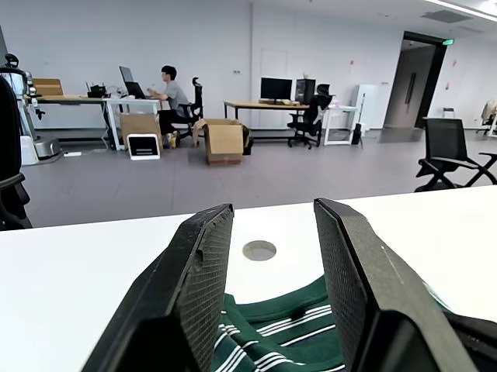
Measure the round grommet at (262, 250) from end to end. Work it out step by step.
Real size ~ 5.4 cm
Endpoints: (242, 250), (276, 250)
Apparent size = 276 - 242 = 34 px
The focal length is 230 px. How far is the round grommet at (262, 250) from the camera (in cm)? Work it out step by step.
Depth = focal length * real size / apparent size = 230 * 5.4 / 34 = 36.5 cm
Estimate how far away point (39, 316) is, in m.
0.256
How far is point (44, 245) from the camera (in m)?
0.359
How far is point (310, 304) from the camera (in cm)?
28.0
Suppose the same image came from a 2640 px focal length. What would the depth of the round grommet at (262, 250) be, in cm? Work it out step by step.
Depth = focal length * real size / apparent size = 2640 * 5.4 / 34 = 419.3 cm
